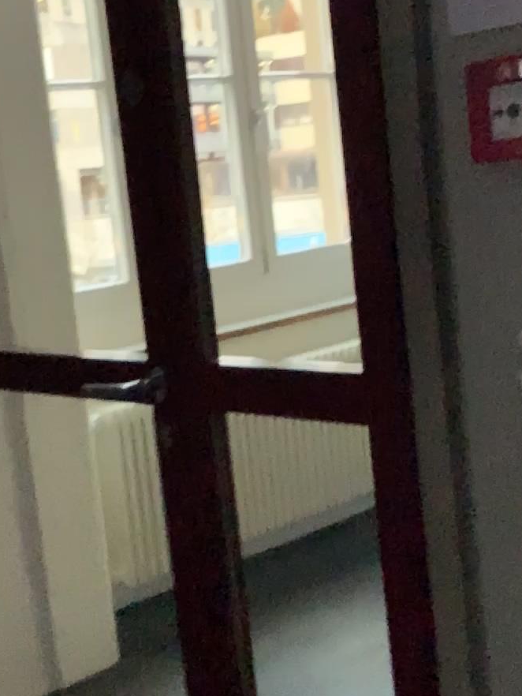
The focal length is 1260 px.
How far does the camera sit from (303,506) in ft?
15.4

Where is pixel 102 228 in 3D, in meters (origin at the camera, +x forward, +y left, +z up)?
(4.58, 0.58, 0.43)

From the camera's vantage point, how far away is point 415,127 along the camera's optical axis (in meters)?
1.80

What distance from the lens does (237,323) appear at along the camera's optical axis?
4.65 m

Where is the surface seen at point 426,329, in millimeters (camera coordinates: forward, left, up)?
(1822, -239, 27)

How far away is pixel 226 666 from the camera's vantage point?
2.34m

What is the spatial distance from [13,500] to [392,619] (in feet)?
6.06

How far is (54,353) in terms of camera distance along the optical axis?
146 inches

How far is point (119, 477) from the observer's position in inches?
158

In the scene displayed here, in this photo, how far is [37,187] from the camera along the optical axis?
3.60 m

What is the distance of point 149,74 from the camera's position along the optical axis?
2.29 m

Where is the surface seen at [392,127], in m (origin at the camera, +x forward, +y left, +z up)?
(1.83, -0.19, 0.32)

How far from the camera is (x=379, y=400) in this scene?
1.95 metres
